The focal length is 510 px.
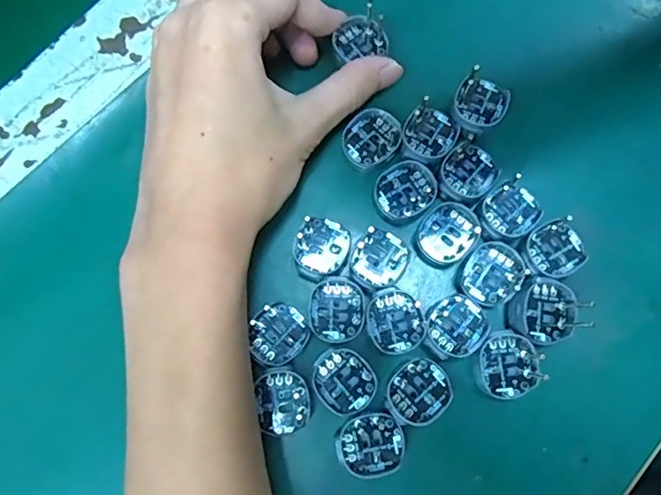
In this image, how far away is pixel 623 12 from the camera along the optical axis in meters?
0.267

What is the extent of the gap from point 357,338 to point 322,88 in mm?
113

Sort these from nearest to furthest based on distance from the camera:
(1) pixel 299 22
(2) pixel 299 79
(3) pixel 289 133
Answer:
(3) pixel 289 133 → (1) pixel 299 22 → (2) pixel 299 79

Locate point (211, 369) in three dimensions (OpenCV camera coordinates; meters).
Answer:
(-0.041, 0.043, 0.178)

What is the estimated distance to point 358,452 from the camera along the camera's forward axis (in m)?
0.212

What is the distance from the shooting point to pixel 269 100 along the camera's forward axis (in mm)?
204

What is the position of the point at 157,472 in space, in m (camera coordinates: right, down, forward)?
(-0.058, 0.075, 0.170)

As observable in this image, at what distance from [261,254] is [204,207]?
44 mm

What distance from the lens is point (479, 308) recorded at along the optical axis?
224 mm

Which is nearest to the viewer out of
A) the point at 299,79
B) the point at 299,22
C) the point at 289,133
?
the point at 289,133

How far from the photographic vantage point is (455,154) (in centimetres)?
23.9

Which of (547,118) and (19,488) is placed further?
(547,118)

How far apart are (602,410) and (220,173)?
0.190 metres

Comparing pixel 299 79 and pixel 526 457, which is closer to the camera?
pixel 526 457

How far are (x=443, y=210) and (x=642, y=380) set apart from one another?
11.4 cm

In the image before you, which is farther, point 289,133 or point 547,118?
point 547,118

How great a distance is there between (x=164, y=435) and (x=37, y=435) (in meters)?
0.093

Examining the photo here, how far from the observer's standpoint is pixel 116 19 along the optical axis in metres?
0.264

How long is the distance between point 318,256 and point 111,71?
144 mm

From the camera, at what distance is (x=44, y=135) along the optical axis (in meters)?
0.251

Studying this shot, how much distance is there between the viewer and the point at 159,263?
0.189 metres

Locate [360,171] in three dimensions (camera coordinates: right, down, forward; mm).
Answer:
(14, -35, 238)

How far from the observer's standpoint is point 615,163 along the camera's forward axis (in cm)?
25.8
